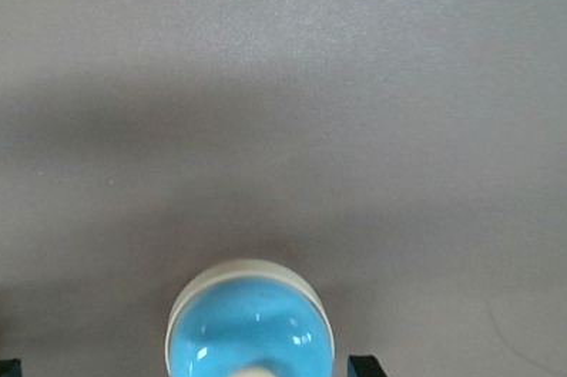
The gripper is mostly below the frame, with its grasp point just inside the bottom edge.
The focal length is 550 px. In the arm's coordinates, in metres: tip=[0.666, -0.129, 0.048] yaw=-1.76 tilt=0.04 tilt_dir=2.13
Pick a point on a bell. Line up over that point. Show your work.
Bell: at (251, 350)
Where the gripper would land: (191, 330)
Error right in the image ≈ 0.020 m
Error up in the image ≈ -0.003 m
Image right, in the arm's axes = (cos(yaw), sin(yaw)) = (cos(-1.76), sin(-1.76)) = (-0.188, -0.982)
Image up, in the arm's axes = (-sin(yaw), cos(yaw)) = (0.982, -0.188)
Move = error right * image right + error up * image up = 0.020 * (-0.188, -0.982) + (-0.003) * (0.982, -0.188) = (-0.007, -0.019) m
Goal = tip + move = (0.666, -0.129) + (-0.007, -0.019) = (0.659, -0.148) m
Distance to move = sqrt((-0.007)^2 + (-0.019)^2) = 0.02025 m
Lined up before the move (within 0.02 m)? 0.02025 >= 0.02, so no
